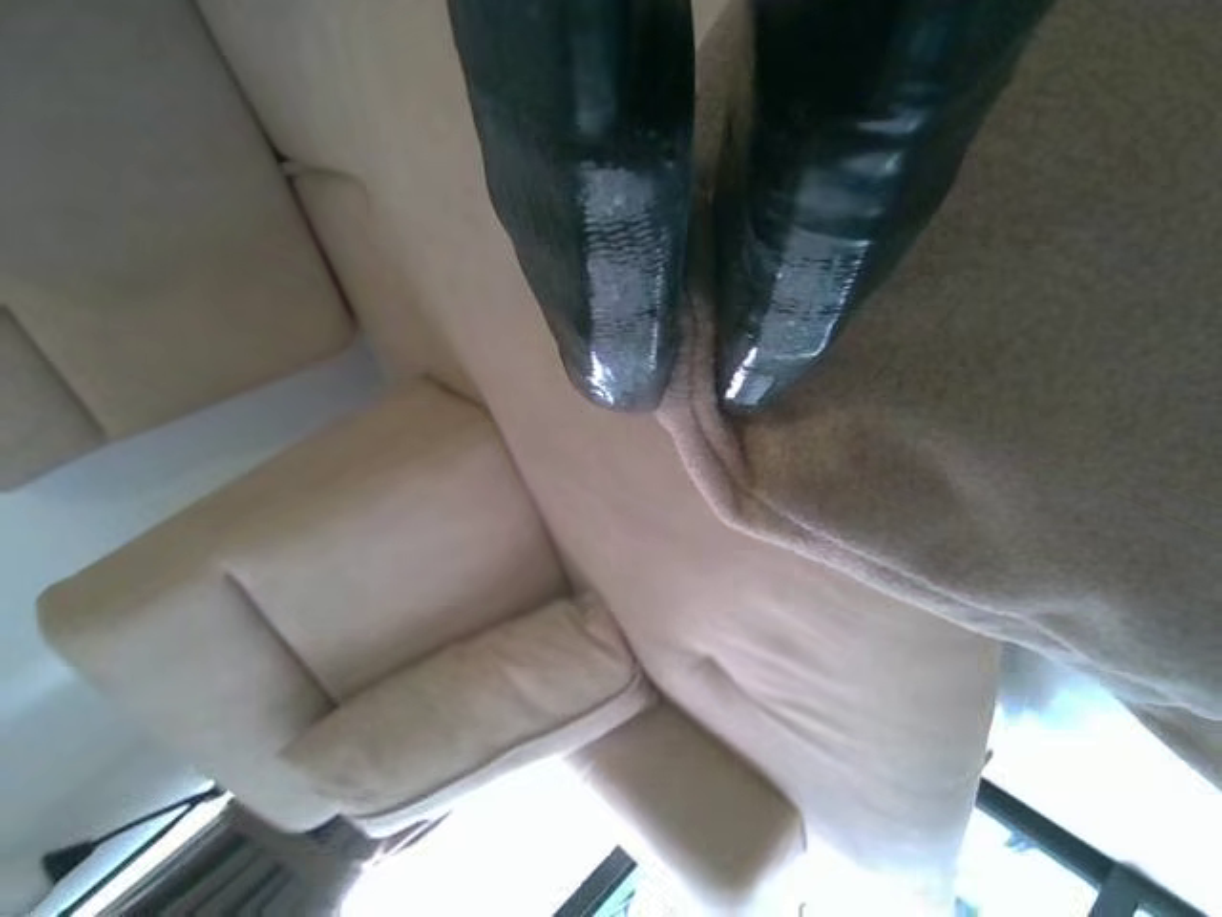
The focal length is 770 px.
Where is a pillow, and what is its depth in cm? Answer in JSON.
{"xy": [545, 682], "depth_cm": 101.1}
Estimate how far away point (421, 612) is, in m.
0.999
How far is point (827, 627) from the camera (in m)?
0.707
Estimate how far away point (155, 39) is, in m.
0.875
